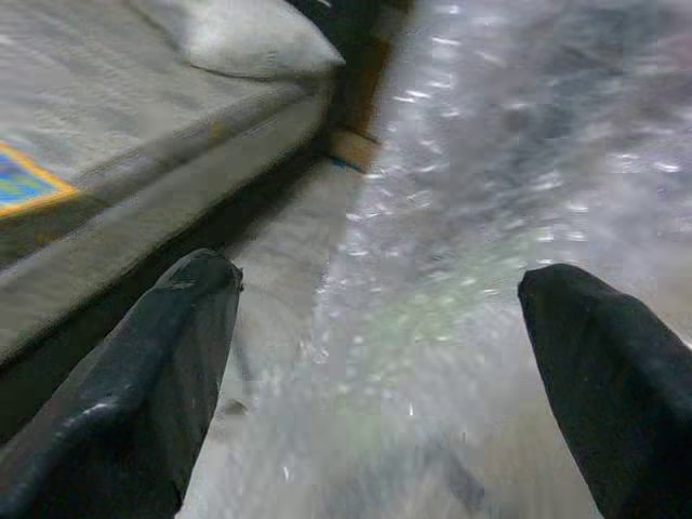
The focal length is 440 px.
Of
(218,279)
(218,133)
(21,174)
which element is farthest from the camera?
(218,133)

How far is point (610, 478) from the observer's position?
7.2 centimetres

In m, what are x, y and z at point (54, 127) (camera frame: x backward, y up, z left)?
(-0.666, 0.191, 0.440)

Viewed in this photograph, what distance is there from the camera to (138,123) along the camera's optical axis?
754 mm

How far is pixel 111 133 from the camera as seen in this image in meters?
0.71

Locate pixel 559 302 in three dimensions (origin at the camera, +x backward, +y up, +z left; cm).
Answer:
(-8.4, -1.0, -4.2)

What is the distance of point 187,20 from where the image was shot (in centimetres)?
92.7

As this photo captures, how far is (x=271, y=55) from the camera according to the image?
995mm

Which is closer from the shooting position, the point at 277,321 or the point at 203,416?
the point at 203,416

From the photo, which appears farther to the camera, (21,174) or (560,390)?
(21,174)

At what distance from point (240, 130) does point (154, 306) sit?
2.977 ft

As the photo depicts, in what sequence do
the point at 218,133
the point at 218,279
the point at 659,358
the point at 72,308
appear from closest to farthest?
the point at 659,358 < the point at 218,279 < the point at 72,308 < the point at 218,133

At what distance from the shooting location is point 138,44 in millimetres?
944

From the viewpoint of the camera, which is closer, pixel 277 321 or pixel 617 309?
pixel 617 309

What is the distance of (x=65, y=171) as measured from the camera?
1.972 ft

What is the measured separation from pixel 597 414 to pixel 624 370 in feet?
0.04

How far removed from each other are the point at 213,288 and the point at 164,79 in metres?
0.94

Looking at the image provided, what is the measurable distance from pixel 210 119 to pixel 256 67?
0.23 metres

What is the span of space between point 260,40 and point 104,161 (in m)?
0.49

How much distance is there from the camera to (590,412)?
77mm

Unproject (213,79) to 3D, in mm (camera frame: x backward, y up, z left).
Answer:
(-941, 372, 280)

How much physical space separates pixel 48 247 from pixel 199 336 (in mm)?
607

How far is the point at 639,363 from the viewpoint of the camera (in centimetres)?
6.5
